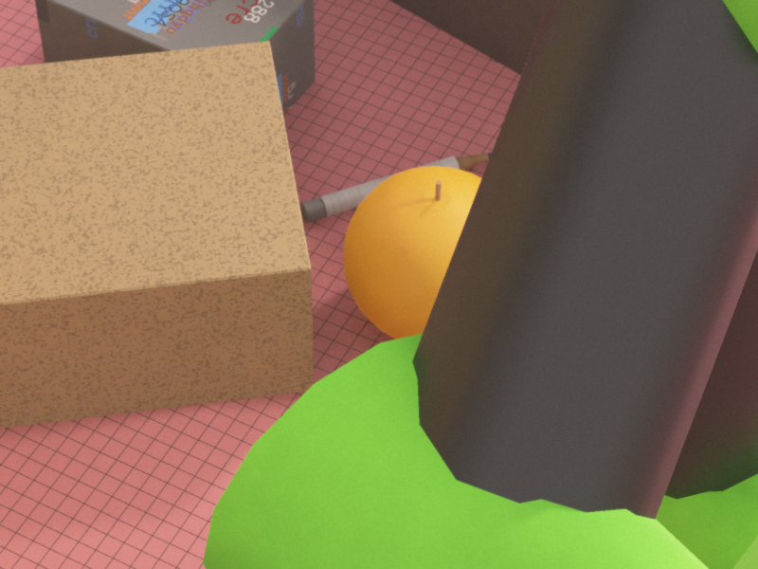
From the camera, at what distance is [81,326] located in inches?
30.22

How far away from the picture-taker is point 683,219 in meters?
0.401

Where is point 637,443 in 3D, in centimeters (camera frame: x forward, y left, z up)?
(40.5, -5.7, -3.5)

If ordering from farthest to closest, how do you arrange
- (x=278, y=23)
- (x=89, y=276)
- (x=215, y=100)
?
(x=278, y=23)
(x=215, y=100)
(x=89, y=276)

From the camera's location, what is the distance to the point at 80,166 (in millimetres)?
800

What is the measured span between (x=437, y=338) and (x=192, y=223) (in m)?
0.375

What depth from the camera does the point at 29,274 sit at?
0.759m

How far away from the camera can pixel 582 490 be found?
40.0 centimetres

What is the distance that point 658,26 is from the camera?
401 millimetres

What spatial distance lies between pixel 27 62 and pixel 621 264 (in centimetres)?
62.3

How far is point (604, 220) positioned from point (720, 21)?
0.050m

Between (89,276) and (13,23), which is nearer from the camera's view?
(89,276)

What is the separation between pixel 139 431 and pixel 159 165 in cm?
11.7

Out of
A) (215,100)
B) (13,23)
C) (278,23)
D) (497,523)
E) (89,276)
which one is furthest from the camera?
(13,23)

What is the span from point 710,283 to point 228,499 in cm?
11.8

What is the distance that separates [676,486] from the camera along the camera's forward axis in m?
0.614

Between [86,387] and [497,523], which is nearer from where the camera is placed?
[497,523]

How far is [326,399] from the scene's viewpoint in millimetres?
415

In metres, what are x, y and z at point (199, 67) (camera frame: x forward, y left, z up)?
(0.841, 0.082, 0.098)

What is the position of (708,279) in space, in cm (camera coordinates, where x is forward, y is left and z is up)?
(40.7, -7.2, 0.1)

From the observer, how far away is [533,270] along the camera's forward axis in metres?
0.402
